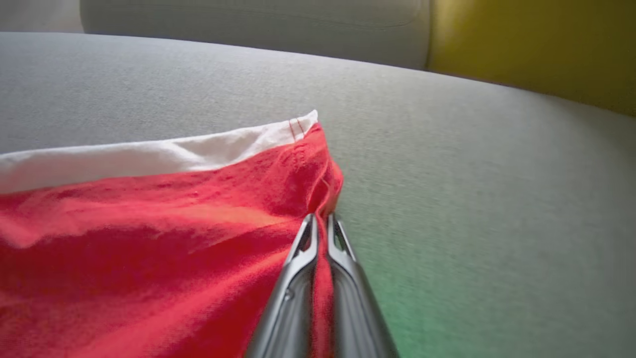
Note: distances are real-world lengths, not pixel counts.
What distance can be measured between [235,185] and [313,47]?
0.272m

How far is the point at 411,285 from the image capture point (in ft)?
0.513

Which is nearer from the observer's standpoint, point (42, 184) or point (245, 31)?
point (42, 184)

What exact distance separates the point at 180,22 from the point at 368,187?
0.365 meters

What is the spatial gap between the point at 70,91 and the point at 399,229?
321 millimetres

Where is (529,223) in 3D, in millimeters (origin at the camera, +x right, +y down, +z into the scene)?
(160, 35, 185)

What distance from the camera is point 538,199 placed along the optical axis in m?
0.197

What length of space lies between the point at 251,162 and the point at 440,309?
0.154 m

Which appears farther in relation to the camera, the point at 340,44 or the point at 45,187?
the point at 340,44

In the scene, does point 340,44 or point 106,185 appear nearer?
point 106,185

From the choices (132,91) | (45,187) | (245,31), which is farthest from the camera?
(245,31)

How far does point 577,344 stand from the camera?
14.5cm

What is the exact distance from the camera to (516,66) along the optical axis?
0.896ft

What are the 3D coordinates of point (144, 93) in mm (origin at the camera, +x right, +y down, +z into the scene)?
(-162, -79, 225)

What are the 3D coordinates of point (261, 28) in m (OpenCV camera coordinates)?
(-0.082, -0.210, 0.343)

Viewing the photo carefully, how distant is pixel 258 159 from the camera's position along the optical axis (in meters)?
0.174

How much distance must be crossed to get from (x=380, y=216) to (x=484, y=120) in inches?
6.24

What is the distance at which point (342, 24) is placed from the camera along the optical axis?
1.140ft

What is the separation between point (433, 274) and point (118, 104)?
0.293 m

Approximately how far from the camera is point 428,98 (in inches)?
9.87

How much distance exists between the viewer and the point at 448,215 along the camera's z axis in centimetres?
18.3

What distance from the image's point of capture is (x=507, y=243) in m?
0.175

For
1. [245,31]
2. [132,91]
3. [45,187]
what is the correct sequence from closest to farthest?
[45,187]
[132,91]
[245,31]
